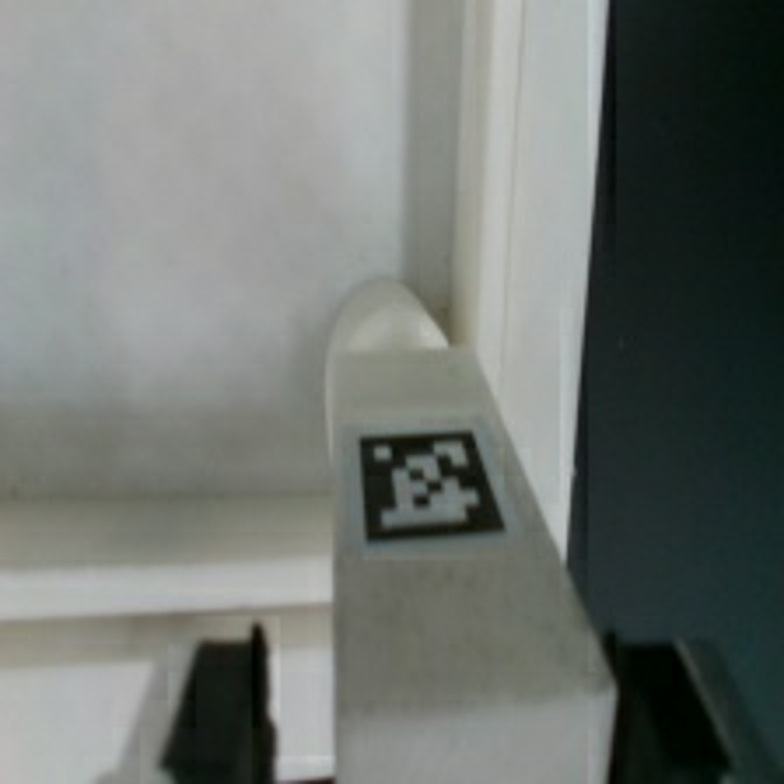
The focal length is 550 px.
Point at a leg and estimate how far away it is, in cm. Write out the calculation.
Location: (439, 526)
Opposite edges: (336, 564), (557, 560)
Apparent size = sqrt((557 - 336)^2 + (564 - 560)^2) = 221 px
Real size ≈ 3.1 cm
Distance = focal length * real size / apparent size = 550 * 3.1 / 221 = 7.7 cm
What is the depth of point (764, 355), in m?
0.186
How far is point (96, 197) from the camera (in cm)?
14.1
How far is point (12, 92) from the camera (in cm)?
13.4
